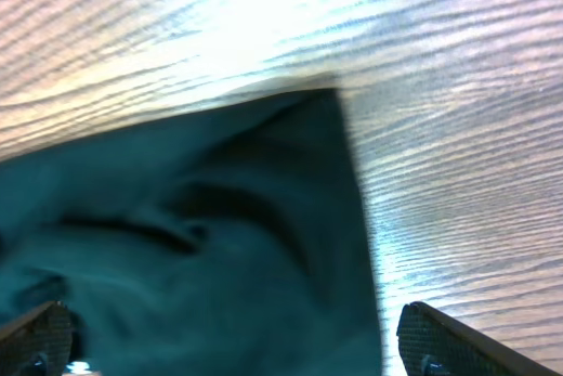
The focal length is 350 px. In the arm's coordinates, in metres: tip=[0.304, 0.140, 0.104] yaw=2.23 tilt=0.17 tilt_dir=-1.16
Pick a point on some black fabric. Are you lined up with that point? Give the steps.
Black fabric: at (178, 221)
Going straight down, the gripper lands at: (268, 181)
Gap right in the picture ≈ -0.053 m
Gap up in the picture ≈ -0.029 m
Picture right, in the arm's axes = (cos(yaw), sin(yaw)) = (cos(2.23), sin(2.23)) = (-0.612, 0.790)
Picture up, in the arm's axes = (-sin(yaw), cos(yaw)) = (-0.790, -0.612)
Move = gap right * picture right + gap up * picture up = -0.053 * (-0.612, 0.790) + (-0.029) * (-0.790, -0.612) = (0.055, -0.024) m
New position = tip + move = (0.304, 0.140) + (0.055, -0.024) = (0.359, 0.116) m
Distance to move = sqrt(0.055^2 + (-0.024)^2) = 0.060 m
Lined up (within 0.02 m)? 0.060 >= 0.02, so no
